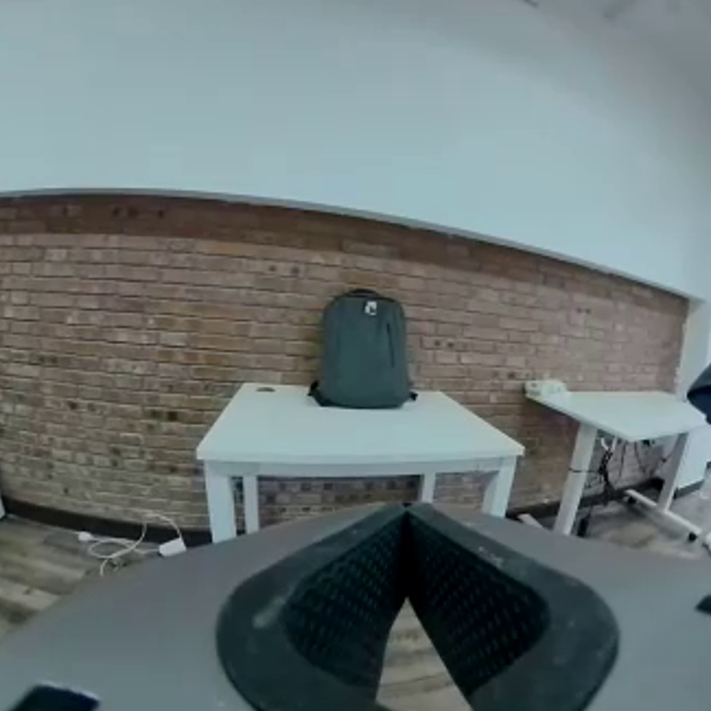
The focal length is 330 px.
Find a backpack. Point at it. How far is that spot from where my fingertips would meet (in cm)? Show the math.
Where the fingertips would meet: pixel (417, 496), depth ≈ 11.0 cm
Backpack: pixel (364, 370), depth ≈ 100.9 cm
Ahead = object depth − fingertip depth = 100.9 − 11.0 = 89.9 cm
Right of the fingertips ≈ -10.3 cm
Down from the fingertips ≈ 2.6 cm
Straight-line distance = √(ahead² + right² + down²) = √(89.9² + (-10.3)² + 2.6²) = 90.5 cm
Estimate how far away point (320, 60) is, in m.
0.947
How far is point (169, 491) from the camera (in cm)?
114.0
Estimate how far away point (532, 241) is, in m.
1.270
